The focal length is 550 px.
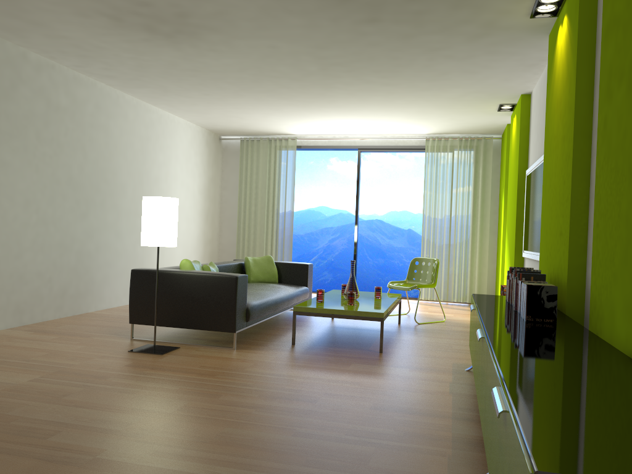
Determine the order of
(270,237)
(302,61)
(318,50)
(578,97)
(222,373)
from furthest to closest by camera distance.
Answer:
1. (270,237)
2. (302,61)
3. (318,50)
4. (222,373)
5. (578,97)

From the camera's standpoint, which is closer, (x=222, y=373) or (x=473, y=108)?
(x=222, y=373)

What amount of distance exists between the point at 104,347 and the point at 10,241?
1.53 meters

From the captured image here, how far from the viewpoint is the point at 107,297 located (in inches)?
258

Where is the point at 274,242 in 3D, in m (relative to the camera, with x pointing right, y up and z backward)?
(-0.70, -0.10, -9.23)

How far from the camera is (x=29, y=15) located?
434cm

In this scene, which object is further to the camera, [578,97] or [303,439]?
[578,97]

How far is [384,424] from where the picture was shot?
2916 millimetres

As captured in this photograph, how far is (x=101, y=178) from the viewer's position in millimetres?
6358

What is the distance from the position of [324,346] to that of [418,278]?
2.40m

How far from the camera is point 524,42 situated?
4.48 m

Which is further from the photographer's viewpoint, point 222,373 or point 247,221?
point 247,221

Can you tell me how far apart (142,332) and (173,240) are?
127 centimetres

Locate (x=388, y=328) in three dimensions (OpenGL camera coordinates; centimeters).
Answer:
(79, -100, -596)

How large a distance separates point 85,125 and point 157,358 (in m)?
3.16

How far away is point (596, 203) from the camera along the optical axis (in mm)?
2657

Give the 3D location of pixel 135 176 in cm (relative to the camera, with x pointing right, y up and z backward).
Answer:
(-232, 78, -703)

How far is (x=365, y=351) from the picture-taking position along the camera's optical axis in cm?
473

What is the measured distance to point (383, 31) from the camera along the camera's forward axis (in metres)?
4.36

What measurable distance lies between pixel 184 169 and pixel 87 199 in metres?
2.31

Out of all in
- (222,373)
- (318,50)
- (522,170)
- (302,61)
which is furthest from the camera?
(522,170)

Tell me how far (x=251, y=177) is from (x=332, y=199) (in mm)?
6070

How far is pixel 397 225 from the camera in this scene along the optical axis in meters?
15.0
